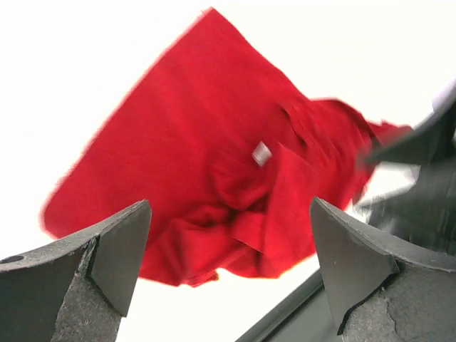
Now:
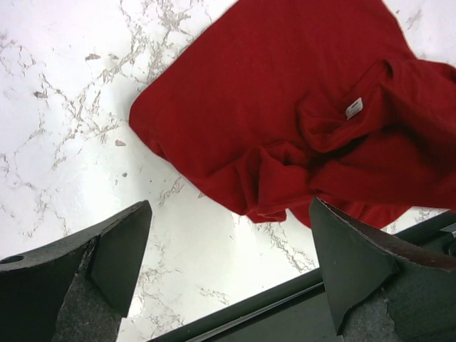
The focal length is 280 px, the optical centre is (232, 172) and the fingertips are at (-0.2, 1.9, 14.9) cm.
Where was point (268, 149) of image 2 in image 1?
[188, 217]
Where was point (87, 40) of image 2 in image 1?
out of view
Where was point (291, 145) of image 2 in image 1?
[210, 207]
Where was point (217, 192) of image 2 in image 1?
[150, 270]
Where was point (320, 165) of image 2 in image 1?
[239, 221]
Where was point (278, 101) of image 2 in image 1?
[189, 169]
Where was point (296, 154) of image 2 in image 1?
[217, 214]
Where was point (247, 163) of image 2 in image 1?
[170, 237]
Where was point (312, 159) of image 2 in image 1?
[233, 214]
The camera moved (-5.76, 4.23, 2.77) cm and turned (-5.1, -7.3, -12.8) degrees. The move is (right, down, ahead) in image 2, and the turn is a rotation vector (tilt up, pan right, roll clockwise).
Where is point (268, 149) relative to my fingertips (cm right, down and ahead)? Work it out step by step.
Match in image 1: (188, 217)
Lens distortion: small
Corrected for the turn = (188, 217) rotated by (5.1, 7.3, 12.8) degrees = (218, 185)
Disparity in x = 218 - 268 = -50 px
Pixels from centre = 218 - 232 = -14 px
Depth = (focal length * move right - pixels from centre * move ahead) / disparity = (280 * (-5.76) - (-14) * 2.77) / (-50) = (-1612.8 - (-38.78)) / (-50) = -1574.02 / (-50) = 31.5 cm
Right of the camera = (x - centre x) * depth / focal length = (268 - 232) * 31.5 / 280 = 4.0 cm
Down from the camera = (y - centre y) * depth / focal length = (149 - 172) * 31.5 / 280 = -2.6 cm
Offset = (right, down, depth) - fingertips = (4.0, -2.6, 31.5) - (-0.2, 1.9, 14.9) = (4.2, -4.5, 16.6) cm
Would the fingertips close on that exact spot? no
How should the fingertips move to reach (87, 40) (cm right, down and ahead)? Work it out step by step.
Match in image 1: out of view, so can't triangulate
Depth ≈ 28.2 cm
Right of the camera = (x - centre x) * depth / focal length = (87 - 232) * 28.2 / 280 = -14.6 cm
Down from the camera = (y - centre y) * depth / focal length = (40 - 172) * 28.2 / 280 = -13.3 cm
Offset = (right, down, depth) - fingertips = (-14.6, -13.3, 28.2) - (-0.2, 1.9, 14.9) = (-14.4, -15.2, 13.3) cm
Would the fingertips close on that exact spot? no
